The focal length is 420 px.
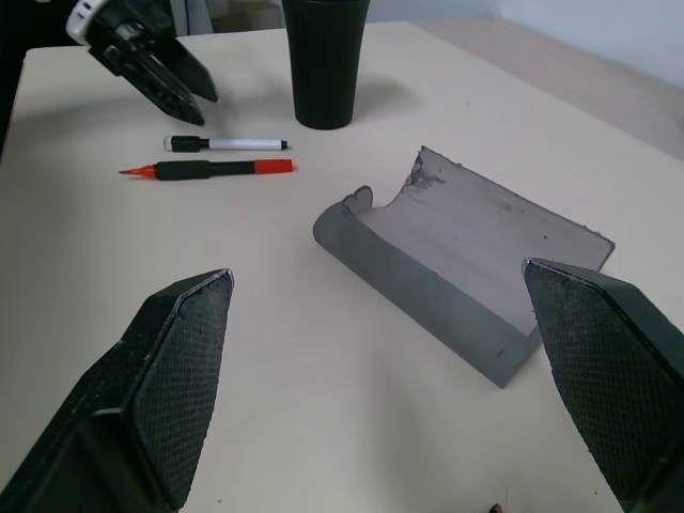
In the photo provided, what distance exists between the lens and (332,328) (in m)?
0.247

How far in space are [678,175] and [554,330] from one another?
16.47 inches

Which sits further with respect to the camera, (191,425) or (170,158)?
(170,158)

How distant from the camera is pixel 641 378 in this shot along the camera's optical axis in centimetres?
6.3

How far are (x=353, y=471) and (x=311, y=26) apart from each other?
323mm

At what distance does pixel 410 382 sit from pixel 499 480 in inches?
2.36

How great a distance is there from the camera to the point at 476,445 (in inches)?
7.77

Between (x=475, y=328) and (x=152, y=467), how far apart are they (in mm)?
195

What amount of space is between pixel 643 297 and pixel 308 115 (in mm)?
375

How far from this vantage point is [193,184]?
0.351 meters

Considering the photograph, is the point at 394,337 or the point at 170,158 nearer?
the point at 394,337

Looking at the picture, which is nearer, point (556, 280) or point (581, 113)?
point (556, 280)

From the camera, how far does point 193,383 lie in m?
0.075

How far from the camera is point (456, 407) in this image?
8.34 inches

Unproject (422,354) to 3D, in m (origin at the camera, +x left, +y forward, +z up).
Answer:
(-0.048, 0.235, -0.056)

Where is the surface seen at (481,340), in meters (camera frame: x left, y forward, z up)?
(-0.077, 0.223, -0.046)

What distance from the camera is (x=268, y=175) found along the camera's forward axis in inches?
14.24

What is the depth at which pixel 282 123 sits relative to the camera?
431mm

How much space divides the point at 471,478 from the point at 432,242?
0.160m

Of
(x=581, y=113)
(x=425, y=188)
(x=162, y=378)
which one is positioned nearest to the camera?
(x=162, y=378)

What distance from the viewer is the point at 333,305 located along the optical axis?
0.260 m

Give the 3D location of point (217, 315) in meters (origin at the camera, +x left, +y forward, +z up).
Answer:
(0.026, 0.091, -0.013)

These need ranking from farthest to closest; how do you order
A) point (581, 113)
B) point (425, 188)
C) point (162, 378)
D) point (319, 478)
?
point (581, 113) → point (425, 188) → point (319, 478) → point (162, 378)
